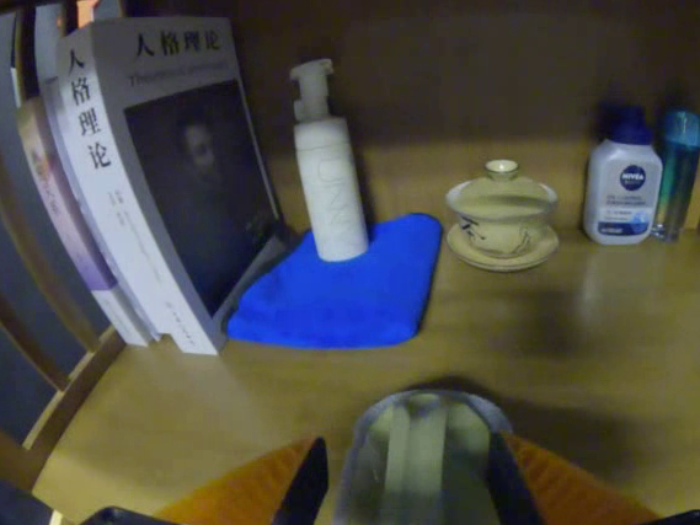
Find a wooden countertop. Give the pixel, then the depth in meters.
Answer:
[668, 381], 0.152 meters

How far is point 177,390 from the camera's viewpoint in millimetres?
237

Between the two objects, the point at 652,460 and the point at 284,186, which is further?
the point at 284,186

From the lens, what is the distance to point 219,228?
28.6 centimetres

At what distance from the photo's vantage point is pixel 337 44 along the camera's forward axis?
274 mm

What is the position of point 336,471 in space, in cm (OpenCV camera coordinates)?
(-1.1, 11.1, 16.2)

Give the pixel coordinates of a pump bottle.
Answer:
(329,167)

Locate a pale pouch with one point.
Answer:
(420, 510)

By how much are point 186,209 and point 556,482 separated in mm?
260

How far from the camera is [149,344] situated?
11.41 inches

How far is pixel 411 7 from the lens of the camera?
24.3 centimetres

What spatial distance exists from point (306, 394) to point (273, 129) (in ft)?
0.830

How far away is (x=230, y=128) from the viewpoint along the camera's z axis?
0.971ft

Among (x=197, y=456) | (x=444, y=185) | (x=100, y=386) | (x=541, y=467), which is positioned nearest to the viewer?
(x=541, y=467)

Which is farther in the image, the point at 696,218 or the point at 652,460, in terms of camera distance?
the point at 696,218

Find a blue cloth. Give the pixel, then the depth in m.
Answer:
[348,295], 0.256 m

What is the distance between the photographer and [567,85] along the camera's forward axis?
0.810 feet

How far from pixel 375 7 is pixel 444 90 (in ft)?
0.327

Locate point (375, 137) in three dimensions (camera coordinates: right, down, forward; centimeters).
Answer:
(1.8, -12.0, 31.7)

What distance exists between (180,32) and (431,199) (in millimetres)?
266

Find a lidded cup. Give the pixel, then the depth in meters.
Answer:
[502,215], 0.245 meters

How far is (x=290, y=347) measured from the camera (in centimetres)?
25.5
